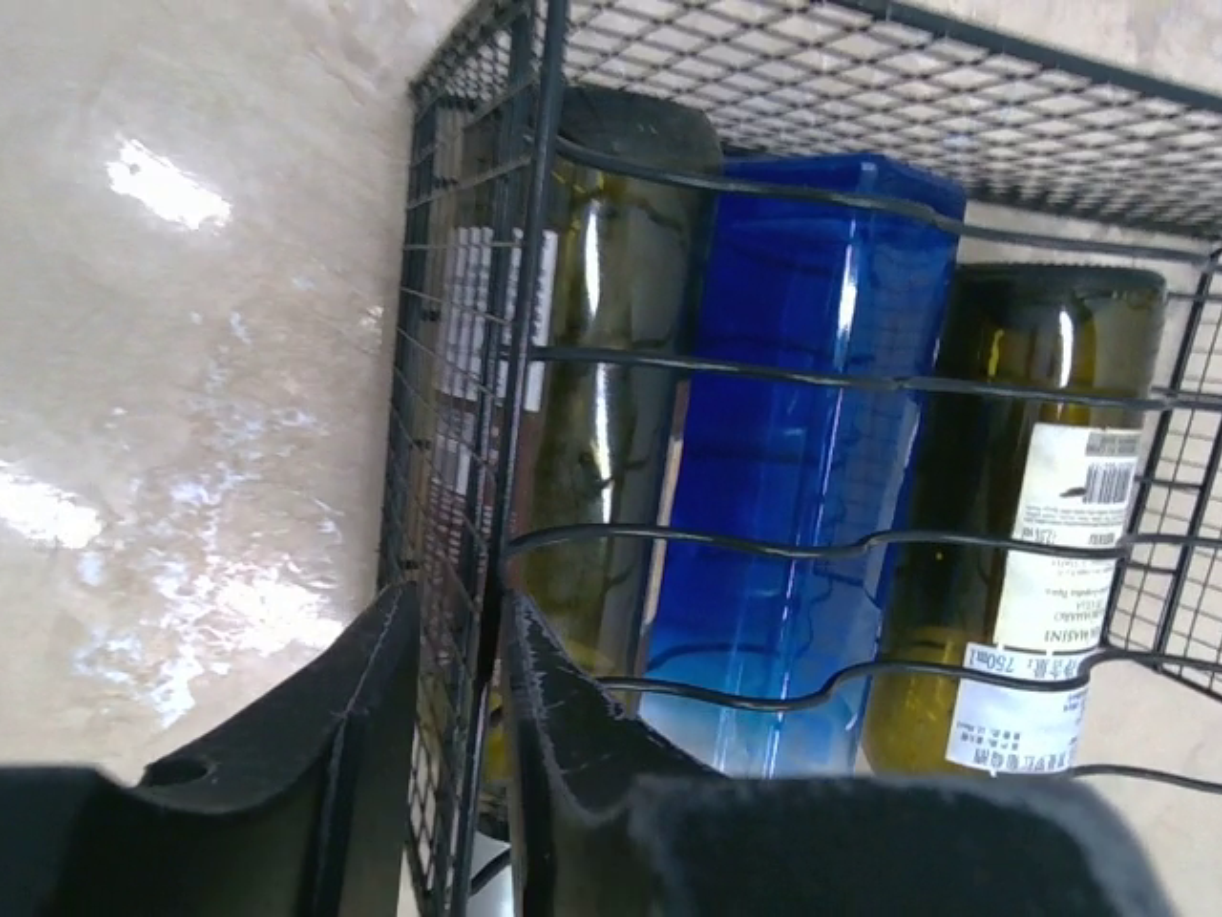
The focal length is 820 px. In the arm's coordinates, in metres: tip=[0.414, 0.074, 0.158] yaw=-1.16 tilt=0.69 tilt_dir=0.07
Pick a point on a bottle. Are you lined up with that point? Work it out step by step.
Bottle: at (1026, 463)
Going straight down, the gripper lands at: (365, 455)
Error right in the picture ≈ 0.208 m
Error up in the picture ≈ 0.002 m
Picture right, in the arm's axes = (cos(yaw), sin(yaw)) = (cos(-1.16), sin(-1.16)) = (0.399, -0.917)
Picture up, in the arm's axes = (-sin(yaw), cos(yaw)) = (0.917, 0.399)
Move = error right * picture right + error up * picture up = 0.208 * (0.399, -0.917) + 0.002 * (0.917, 0.399) = (0.085, -0.190) m
Target = tip + move = (0.414, 0.074) + (0.085, -0.190) = (0.499, -0.116) m
Length of the move = sqrt(0.085^2 + (-0.190)^2) = 0.208 m
Lined up (within 0.02 m)? 0.208 >= 0.02, so no
